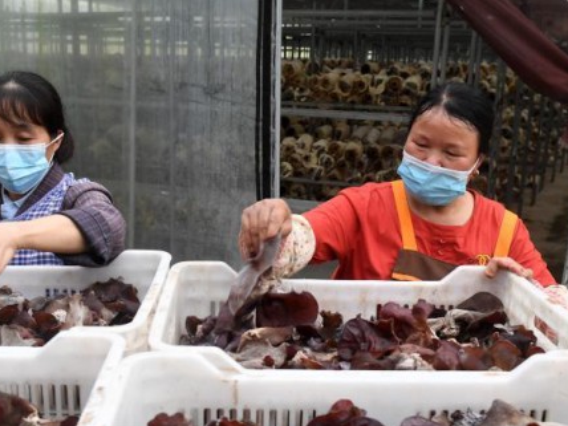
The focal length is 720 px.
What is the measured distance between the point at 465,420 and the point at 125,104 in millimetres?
4060

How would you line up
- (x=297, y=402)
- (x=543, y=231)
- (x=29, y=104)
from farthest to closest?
1. (x=543, y=231)
2. (x=29, y=104)
3. (x=297, y=402)

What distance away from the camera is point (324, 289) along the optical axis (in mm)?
2068

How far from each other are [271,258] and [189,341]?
318mm

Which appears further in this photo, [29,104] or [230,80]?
[230,80]

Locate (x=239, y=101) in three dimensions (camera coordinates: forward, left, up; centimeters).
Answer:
(457, 28, 69)

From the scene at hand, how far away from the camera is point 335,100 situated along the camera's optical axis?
7411 millimetres

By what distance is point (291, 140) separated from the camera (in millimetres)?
7765

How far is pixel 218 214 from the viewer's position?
487cm

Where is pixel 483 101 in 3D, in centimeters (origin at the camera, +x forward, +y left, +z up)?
(246, -66, 36)

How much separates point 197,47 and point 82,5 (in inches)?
36.3

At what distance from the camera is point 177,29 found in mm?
4757

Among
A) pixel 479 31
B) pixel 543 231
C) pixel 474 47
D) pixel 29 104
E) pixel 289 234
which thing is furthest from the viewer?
pixel 543 231

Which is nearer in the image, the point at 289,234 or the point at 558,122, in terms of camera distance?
the point at 289,234

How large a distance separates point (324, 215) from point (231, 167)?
2294 millimetres

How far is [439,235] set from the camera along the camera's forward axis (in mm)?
2472

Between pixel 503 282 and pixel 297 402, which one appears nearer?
pixel 297 402

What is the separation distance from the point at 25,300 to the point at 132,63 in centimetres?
314

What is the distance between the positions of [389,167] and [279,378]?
619cm

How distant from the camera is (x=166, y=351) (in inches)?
56.8

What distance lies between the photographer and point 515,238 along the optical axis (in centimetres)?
250

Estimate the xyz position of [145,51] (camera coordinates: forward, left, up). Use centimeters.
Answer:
(487, 93, 108)

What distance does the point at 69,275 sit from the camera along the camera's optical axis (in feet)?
7.10
